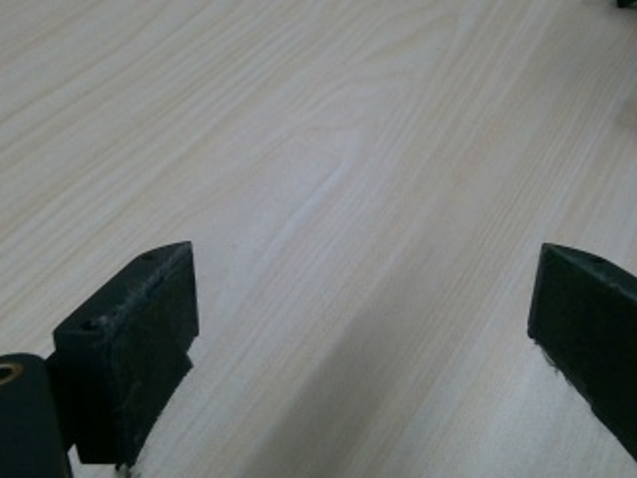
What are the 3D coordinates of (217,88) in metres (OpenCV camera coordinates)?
(-0.051, -0.076, 0.218)

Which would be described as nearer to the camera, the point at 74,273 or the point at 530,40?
the point at 74,273

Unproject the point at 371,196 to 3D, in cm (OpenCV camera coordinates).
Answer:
(2.4, -1.9, 19.2)

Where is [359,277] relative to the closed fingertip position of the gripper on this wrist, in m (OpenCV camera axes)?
(0.005, 0.008, 0.062)

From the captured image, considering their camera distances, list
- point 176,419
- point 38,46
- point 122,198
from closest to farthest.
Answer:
point 176,419 < point 122,198 < point 38,46

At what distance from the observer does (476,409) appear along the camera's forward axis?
0.154 meters

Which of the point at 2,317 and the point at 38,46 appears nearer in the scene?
the point at 2,317

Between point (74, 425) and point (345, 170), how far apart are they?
0.153m

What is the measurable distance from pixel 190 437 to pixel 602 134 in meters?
0.231

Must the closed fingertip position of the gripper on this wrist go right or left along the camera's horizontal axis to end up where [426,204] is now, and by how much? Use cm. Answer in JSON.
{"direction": "right", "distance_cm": 3.7}

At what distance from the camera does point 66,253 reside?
0.578 feet

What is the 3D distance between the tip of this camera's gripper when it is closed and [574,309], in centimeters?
4.9

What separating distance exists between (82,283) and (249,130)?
0.099 m

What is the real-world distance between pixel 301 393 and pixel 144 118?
14.7cm

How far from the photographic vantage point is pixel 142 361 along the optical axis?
2.84 inches

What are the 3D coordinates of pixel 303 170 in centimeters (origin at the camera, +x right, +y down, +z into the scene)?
(-0.7, -3.1, 19.8)

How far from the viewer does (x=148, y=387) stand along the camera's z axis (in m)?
0.074

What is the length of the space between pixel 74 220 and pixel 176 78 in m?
0.088

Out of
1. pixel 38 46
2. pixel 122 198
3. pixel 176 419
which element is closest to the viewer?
pixel 176 419

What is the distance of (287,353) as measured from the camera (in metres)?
0.161

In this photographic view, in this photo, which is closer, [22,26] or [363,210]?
[363,210]

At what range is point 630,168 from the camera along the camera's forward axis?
0.204m

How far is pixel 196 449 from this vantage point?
146 mm

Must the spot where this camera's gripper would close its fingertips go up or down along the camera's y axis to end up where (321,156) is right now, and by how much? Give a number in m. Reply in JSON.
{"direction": "up", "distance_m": 0.046}

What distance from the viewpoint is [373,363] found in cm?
16.0

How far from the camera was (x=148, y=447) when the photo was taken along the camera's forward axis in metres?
0.146

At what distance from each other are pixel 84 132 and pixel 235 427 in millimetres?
151
